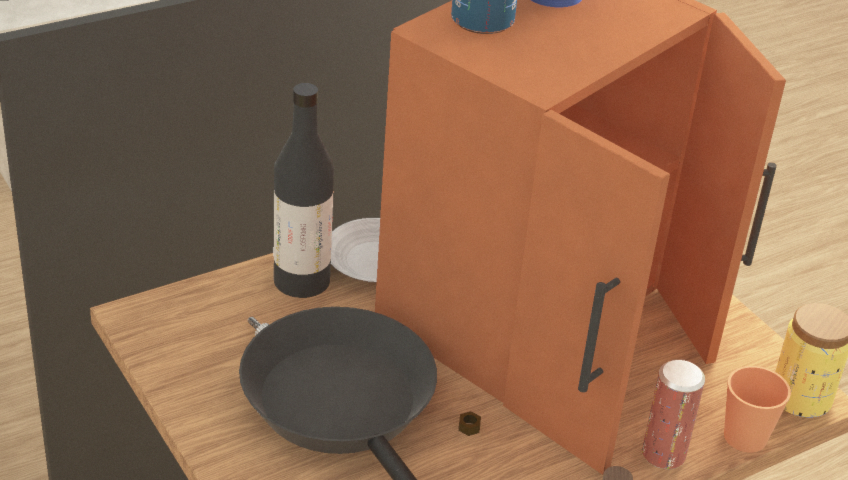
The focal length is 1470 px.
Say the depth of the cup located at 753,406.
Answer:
Approx. 1.72 m.
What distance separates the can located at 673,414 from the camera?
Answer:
Approx. 1.69 m.
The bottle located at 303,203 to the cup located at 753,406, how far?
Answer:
Approx. 0.61 m.
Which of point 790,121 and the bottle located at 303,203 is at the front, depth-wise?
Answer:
The bottle located at 303,203.
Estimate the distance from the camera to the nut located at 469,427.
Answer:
Approx. 1.76 m.
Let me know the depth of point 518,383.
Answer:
Approx. 1.77 m.
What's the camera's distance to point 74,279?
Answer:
Approx. 2.21 m.
